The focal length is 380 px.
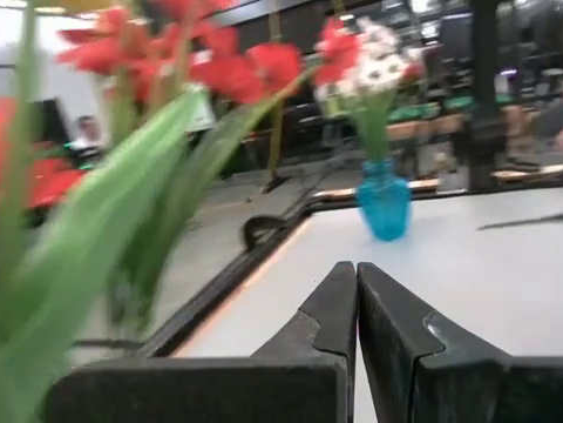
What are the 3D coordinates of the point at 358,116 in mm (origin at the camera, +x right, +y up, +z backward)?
(115, 141, -559)

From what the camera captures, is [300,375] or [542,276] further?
[542,276]

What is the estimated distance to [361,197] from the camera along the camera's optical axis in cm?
61.2

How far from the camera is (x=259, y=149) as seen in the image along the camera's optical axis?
513.6cm

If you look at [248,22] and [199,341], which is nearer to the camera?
[199,341]

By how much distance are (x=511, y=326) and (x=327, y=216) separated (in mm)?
469

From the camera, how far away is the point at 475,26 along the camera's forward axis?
0.57 metres

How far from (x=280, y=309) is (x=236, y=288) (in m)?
0.11

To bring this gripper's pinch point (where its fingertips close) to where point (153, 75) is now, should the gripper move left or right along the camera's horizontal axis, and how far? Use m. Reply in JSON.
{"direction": "left", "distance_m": 0.078}

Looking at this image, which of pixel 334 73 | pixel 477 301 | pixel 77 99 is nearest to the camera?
pixel 334 73

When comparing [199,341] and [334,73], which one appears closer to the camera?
[334,73]

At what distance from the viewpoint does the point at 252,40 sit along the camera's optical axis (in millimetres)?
4792

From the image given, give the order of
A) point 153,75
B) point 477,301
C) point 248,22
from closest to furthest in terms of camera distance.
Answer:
1. point 153,75
2. point 477,301
3. point 248,22

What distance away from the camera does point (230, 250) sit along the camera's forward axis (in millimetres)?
3287

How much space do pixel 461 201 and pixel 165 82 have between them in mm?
628

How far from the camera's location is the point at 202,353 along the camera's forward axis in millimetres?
438

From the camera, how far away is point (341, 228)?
0.70 m

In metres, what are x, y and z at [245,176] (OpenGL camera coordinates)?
(-0.501, 0.501, -5.606)

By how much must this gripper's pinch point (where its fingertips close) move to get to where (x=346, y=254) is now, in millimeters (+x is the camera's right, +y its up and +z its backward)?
(82, -47, -482)

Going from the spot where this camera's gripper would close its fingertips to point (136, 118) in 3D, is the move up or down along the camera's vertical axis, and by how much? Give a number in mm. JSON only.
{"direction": "up", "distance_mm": 63}

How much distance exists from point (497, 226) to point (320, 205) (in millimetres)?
385

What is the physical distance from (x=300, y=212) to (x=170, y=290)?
221.2 cm

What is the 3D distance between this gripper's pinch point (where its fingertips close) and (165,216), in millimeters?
117

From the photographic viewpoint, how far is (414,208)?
2.291 ft

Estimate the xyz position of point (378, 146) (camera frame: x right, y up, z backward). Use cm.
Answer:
(14.7, 9.9, -56.5)

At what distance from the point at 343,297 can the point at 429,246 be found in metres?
0.51

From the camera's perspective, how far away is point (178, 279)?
2.97 meters
